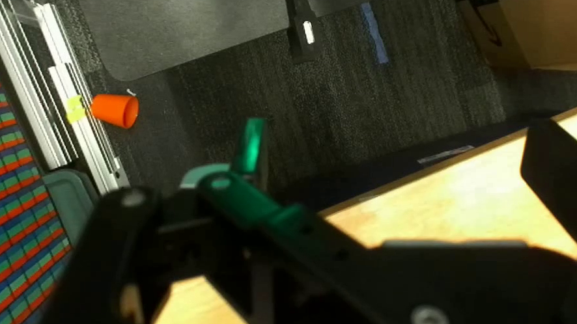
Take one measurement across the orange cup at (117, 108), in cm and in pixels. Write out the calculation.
Real size: about 10.7 cm
Edge pixels: (93, 100), (137, 115)
Size in the image = sqrt((137 - 93)^2 + (115 - 100)^2) = 46 px
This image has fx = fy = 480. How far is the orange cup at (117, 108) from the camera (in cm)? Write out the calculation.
Distance = focal length * real size / size in the image = 480 * 10.7 / 46 = 111.7 cm
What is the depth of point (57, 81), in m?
1.09
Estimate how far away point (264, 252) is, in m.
0.09
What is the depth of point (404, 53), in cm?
131.5
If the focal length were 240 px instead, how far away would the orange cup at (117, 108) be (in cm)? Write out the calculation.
Distance = focal length * real size / size in the image = 240 * 10.7 / 46 = 55.8 cm
